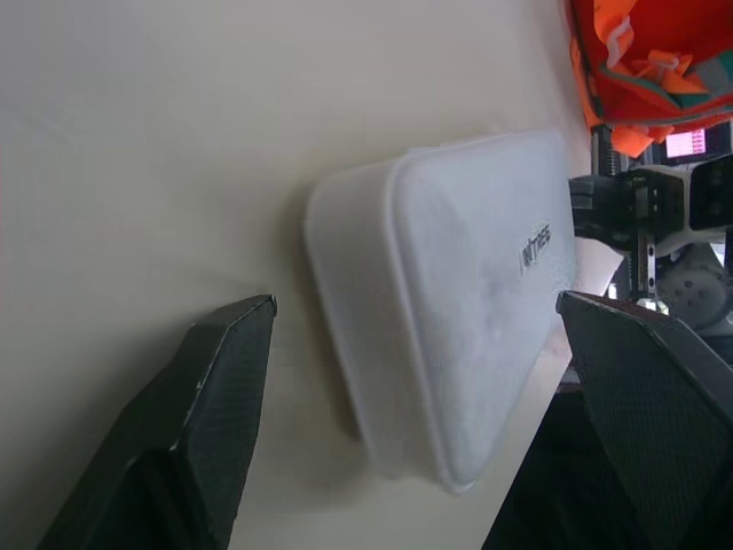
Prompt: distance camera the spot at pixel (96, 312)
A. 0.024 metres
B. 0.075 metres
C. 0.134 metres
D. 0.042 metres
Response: B

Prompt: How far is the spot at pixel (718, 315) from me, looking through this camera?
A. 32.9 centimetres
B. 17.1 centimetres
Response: A

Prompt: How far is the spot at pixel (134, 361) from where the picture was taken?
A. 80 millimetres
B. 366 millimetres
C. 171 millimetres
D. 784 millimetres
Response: A

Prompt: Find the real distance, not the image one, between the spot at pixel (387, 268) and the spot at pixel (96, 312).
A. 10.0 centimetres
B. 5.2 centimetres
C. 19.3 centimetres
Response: B

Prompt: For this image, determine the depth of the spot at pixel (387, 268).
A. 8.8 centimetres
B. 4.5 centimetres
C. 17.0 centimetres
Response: A

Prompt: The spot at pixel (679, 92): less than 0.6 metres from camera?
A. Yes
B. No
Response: A

